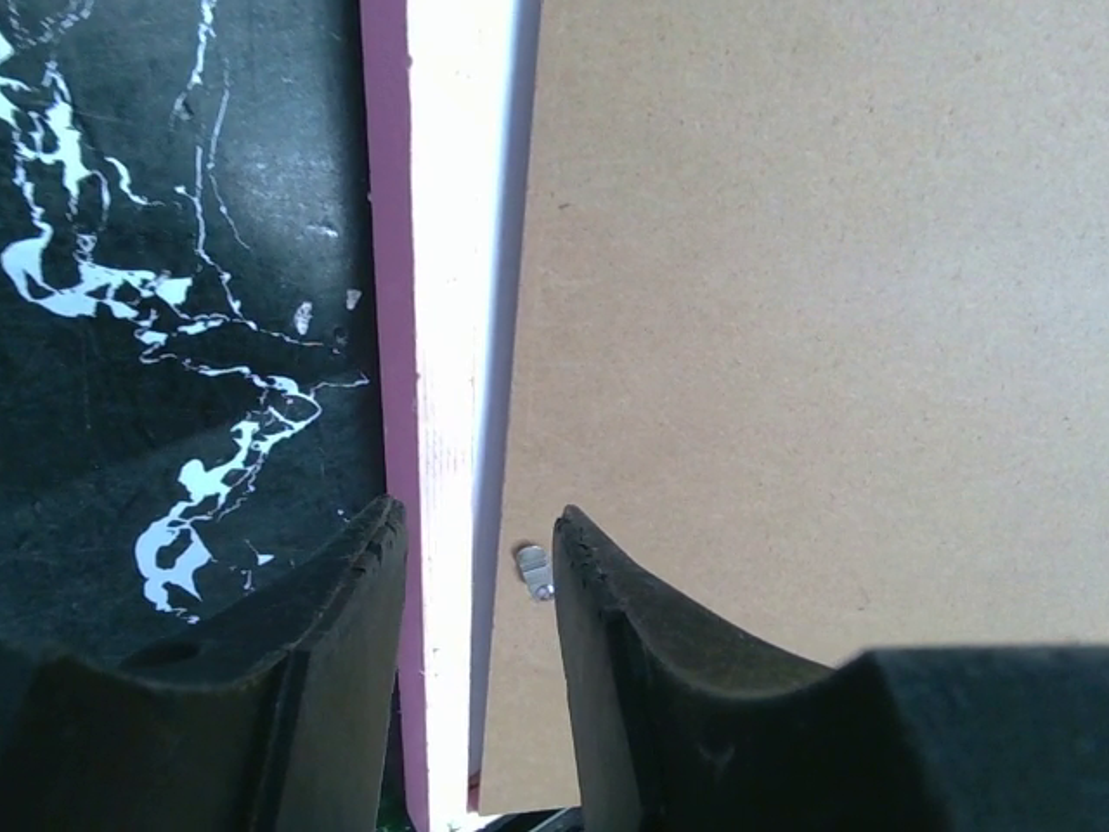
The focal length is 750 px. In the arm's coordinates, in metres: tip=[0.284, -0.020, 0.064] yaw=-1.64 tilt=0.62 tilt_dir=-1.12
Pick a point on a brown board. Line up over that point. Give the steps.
Brown board: pixel (877, 359)
Spot straight below the gripper: (388, 416)
Gap right in the picture ≈ 0.141 m
Gap up in the picture ≈ -0.007 m (as if seen from straight overhead; perspective puts the point's pixel above the landing spot)
Picture right, in the arm's axes = (cos(yaw), sin(yaw)) = (cos(-1.64), sin(-1.64)) = (-0.069, -0.998)
Picture up, in the arm's axes = (-sin(yaw), cos(yaw)) = (0.998, -0.069)
Move = gap right · picture right + gap up · picture up = 0.141 · (-0.069, -0.998) + (-0.007) · (0.998, -0.069) = (-0.017, -0.140) m
Goal = tip + move = (0.284, -0.020) + (-0.017, -0.140) = (0.267, -0.160) m
Distance to move = √((-0.017)² + (-0.140)²) = 0.141 m
Already lined up (within 0.02 m)? 0.141 ≥ 0.02, so no
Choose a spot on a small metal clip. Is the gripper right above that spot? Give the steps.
Small metal clip: pixel (531, 571)
Spot straight below the gripper: (388, 416)
Gap right in the picture ≈ 0.040 m
Gap up in the picture ≈ -0.065 m
Picture right, in the arm's axes = (cos(yaw), sin(yaw)) = (cos(-1.64), sin(-1.64)) = (-0.069, -0.998)
Picture up, in the arm's axes = (-sin(yaw), cos(yaw)) = (0.998, -0.069)
Move = gap right · picture right + gap up · picture up = 0.040 · (-0.069, -0.998) + (-0.065) · (0.998, -0.069) = (-0.068, -0.035) m
Goal = tip + move = (0.284, -0.020) + (-0.068, -0.035) = (0.216, -0.055) m
Distance to move = √((-0.068)² + (-0.035)²) = 0.076 m
Lined up (within 0.02 m)? 0.076 ≥ 0.02, so no
